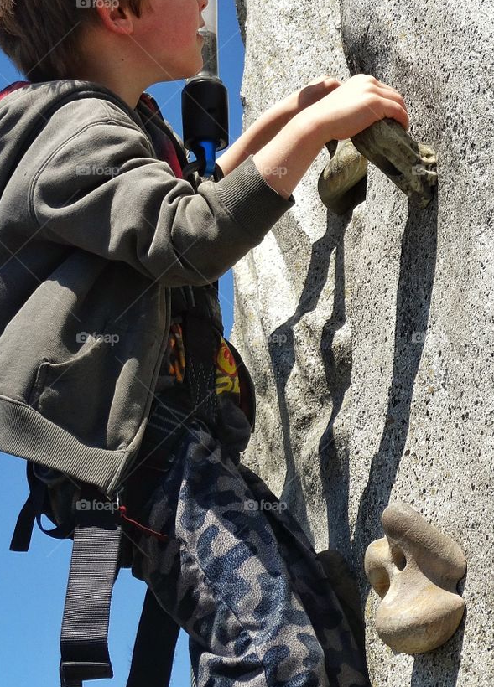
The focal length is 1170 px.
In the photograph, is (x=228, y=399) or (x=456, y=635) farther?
(x=228, y=399)

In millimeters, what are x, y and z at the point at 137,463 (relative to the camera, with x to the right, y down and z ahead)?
(-191, 211, 2066)

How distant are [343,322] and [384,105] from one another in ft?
2.40

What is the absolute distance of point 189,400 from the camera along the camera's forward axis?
2.17 m

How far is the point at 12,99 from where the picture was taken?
2.17 metres

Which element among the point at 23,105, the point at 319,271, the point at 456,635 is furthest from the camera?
the point at 319,271

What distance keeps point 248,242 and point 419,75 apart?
43cm

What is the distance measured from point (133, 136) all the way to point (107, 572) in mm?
748

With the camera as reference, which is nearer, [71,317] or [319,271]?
[71,317]

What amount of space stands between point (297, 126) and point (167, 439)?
1.93 ft

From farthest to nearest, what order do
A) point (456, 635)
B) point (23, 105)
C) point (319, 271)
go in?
point (319, 271) > point (23, 105) > point (456, 635)

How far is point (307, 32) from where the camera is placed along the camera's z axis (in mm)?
3088

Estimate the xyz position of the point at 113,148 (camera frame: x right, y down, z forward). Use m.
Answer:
(-0.23, -0.33, 1.99)

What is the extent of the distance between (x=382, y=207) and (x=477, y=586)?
0.77m

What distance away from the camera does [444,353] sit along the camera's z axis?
1.88m

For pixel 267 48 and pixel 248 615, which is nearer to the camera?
pixel 248 615

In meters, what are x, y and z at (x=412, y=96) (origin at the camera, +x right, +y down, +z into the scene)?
(0.29, -0.43, 2.04)

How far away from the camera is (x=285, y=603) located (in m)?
1.94

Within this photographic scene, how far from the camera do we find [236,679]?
1.91 meters

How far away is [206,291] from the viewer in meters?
2.29

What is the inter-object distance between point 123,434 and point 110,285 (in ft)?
0.92

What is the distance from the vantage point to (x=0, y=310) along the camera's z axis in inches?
83.3

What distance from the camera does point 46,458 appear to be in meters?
1.93
